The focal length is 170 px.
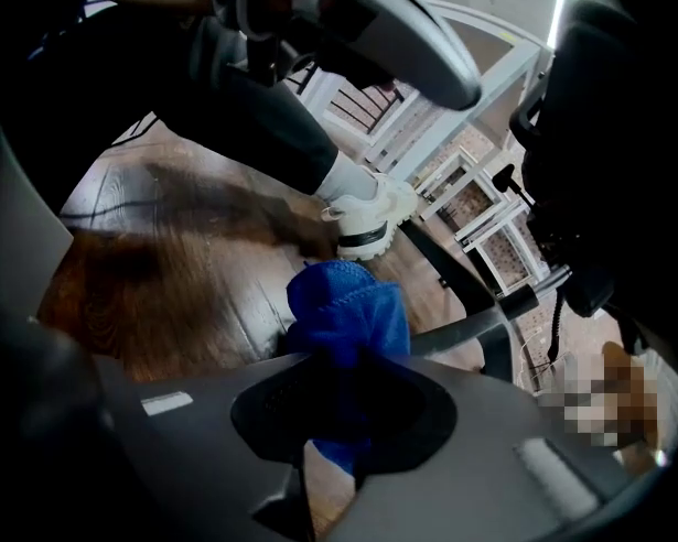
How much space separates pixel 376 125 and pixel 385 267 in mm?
2963

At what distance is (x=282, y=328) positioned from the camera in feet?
0.611

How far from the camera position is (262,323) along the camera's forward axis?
0.176 m

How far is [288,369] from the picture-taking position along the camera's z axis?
6.5 cm

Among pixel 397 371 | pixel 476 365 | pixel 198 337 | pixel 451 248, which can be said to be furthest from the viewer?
pixel 451 248

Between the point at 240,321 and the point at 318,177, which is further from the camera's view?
the point at 318,177

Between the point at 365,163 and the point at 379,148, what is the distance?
0.212 m

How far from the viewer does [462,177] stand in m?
0.791

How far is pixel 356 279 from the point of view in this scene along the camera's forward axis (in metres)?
0.113

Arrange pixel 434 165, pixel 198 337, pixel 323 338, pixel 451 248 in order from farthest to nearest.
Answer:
pixel 434 165 → pixel 451 248 → pixel 198 337 → pixel 323 338

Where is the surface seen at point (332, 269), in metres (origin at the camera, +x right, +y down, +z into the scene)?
(-0.004, -0.001, 0.112)

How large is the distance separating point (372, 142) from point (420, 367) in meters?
3.126

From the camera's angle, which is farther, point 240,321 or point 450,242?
point 450,242

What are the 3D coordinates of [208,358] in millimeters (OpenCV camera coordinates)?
(-124, 84, 126)

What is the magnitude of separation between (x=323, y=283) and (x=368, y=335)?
0.146 ft

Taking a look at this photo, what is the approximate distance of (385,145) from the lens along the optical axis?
1024 mm

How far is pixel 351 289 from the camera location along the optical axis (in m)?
0.109

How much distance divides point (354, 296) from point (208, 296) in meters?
0.159

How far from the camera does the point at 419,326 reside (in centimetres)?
34.2

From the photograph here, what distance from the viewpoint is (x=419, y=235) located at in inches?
13.84

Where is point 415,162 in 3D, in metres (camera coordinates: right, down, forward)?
(0.195, -0.280, 0.357)

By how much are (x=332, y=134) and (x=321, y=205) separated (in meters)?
1.112

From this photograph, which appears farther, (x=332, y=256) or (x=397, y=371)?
(x=332, y=256)
